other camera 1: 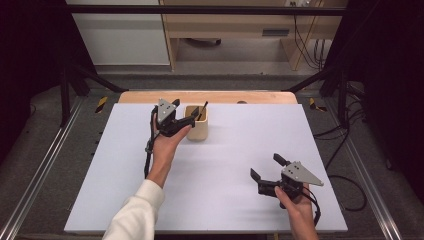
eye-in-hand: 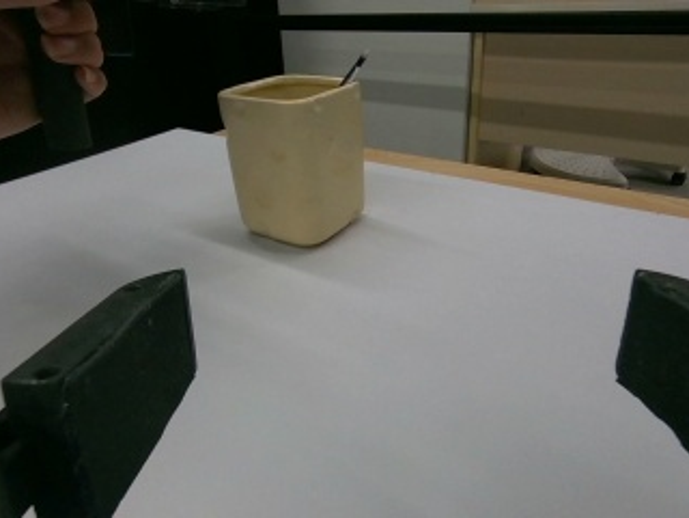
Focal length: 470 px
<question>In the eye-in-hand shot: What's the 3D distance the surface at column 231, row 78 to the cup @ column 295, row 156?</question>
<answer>121.7 cm.</answer>
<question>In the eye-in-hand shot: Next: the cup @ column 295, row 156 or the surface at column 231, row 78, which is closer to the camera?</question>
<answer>The cup @ column 295, row 156.</answer>
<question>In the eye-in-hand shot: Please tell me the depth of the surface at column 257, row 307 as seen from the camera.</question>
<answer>29.6 cm.</answer>
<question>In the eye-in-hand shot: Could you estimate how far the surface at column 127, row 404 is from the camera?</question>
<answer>7.0 cm.</answer>
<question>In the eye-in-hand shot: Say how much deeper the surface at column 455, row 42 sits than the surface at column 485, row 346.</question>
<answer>114.4 cm.</answer>
